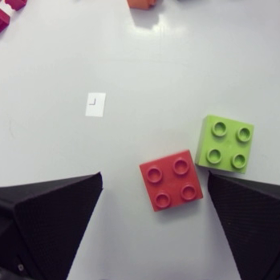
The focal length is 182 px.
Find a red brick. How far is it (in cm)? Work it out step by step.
Location: (172, 180)
Opposite edges: (146, 189), (196, 173)
Apparent span = sqrt((196 - 146)^2 + (189 - 173)^2) = 52 px
True span: about 3.1 cm
Distance from the camera = focal length * true span / apparent span = 182 * 3.1 / 52 = 10.9 cm
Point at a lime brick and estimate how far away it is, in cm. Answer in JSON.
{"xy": [227, 144], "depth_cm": 10.2}
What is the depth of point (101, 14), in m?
0.140
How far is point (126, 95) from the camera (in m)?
0.131
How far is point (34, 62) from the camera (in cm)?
14.3
